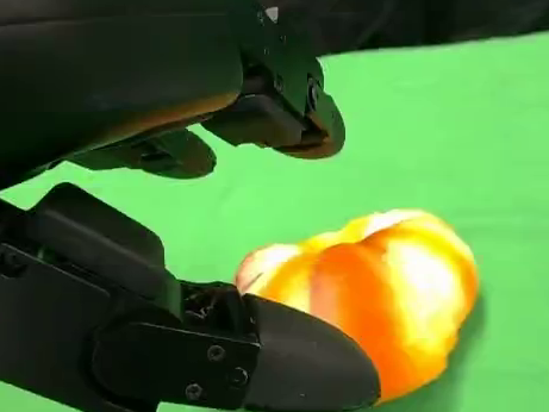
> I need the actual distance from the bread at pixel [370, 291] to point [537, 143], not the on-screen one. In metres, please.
~0.191 metres
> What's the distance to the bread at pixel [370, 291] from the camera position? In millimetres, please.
~166 millimetres
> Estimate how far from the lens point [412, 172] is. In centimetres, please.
~30.6 centimetres
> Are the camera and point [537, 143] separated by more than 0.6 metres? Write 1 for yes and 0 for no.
0
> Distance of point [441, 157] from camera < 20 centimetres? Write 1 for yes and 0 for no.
0
